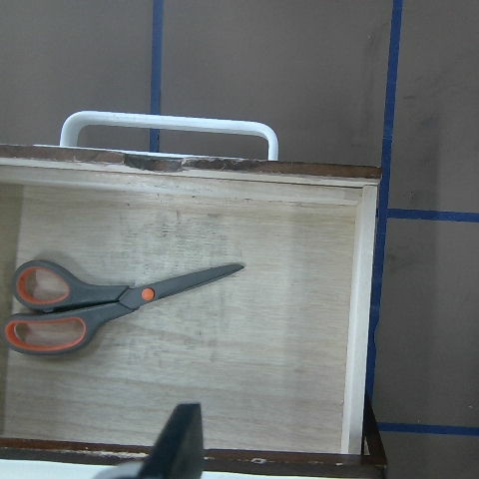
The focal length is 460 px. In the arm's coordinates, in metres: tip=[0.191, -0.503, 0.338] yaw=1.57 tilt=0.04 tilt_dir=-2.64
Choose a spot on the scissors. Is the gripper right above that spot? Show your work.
Scissors: at (76, 306)
Going straight down, the gripper lands at: (326, 296)
Error right in the picture ≈ -0.199 m
Error up in the picture ≈ -0.002 m
Picture right, in the arm's axes = (cos(yaw), sin(yaw)) = (cos(1.57), sin(1.57)) = (0.001, 1.000)
Picture up, in the arm's axes = (-sin(yaw), cos(yaw)) = (-1.000, 0.001)
Move = error right × picture right + error up × picture up = -0.199 × (0.001, 1.000) + (-0.002) × (-1.000, 0.001) = (0.002, -0.199) m
Goal = tip + move = (0.191, -0.503) + (0.002, -0.199) = (0.193, -0.702) m
Length of the move = √(0.002² + (-0.199)²) = 0.199 m
Lined up (within 0.02 m)? 0.199 ≥ 0.02, so no
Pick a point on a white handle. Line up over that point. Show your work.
White handle: at (78, 120)
Going straight down, the gripper lands at: (326, 296)
Error right in the picture ≈ -0.184 m
Error up in the picture ≈ 0.142 m
Picture right, in the arm's axes = (cos(yaw), sin(yaw)) = (cos(1.57), sin(1.57)) = (0.001, 1.000)
Picture up, in the arm's axes = (-sin(yaw), cos(yaw)) = (-1.000, 0.001)
Move = error right × picture right + error up × picture up = -0.184 × (0.001, 1.000) + 0.142 × (-1.000, 0.001) = (-0.142, -0.184) m
Goal = tip + move = (0.191, -0.503) + (-0.142, -0.184) = (0.049, -0.687) m
Length of the move = √((-0.142)² + (-0.184)²) = 0.232 m
Lined up before moving (within 0.02 m)? 0.232 ≥ 0.02, so no
